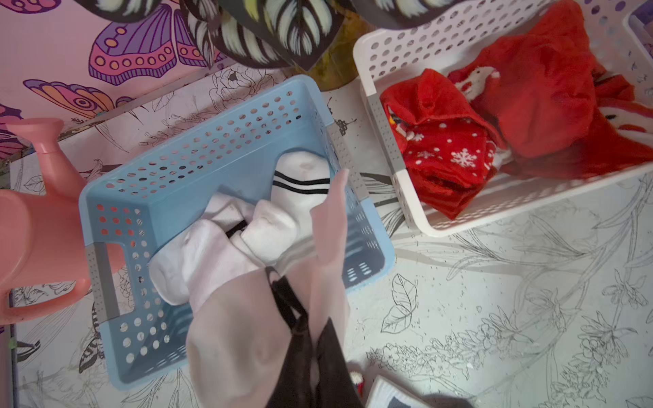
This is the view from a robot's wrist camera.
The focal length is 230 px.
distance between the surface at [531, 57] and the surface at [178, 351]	46.9cm
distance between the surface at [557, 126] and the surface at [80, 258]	52.0cm
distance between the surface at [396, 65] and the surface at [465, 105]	10.4cm
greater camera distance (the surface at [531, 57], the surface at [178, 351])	the surface at [178, 351]
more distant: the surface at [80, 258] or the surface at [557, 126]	the surface at [80, 258]
